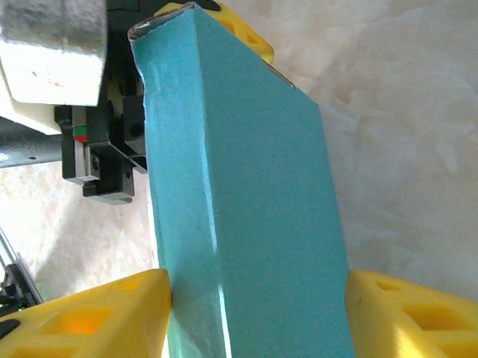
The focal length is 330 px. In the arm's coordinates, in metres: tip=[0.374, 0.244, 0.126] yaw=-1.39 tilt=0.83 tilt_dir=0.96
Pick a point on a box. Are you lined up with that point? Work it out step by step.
Box: at (248, 193)
Going straight down, the gripper lands at: (258, 285)
Gap right in the picture ≈ -0.005 m
Gap up in the picture ≈ 0.027 m
Picture right, in the arm's axes = (cos(yaw), sin(yaw)) = (cos(-1.39), sin(-1.39)) = (0.180, -0.984)
Picture up, in the arm's axes = (-sin(yaw), cos(yaw)) = (0.984, 0.180)
Move = gap right · picture right + gap up · picture up = -0.005 · (0.180, -0.984) + 0.027 · (0.984, 0.180) = (0.026, 0.010) m
New position = tip + move = (0.374, 0.244) + (0.026, 0.010) = (0.400, 0.254) m
Distance to move = √(0.026² + 0.010²) = 0.028 m
Lined up (within 0.02 m)? 0.028 ≥ 0.02, so no
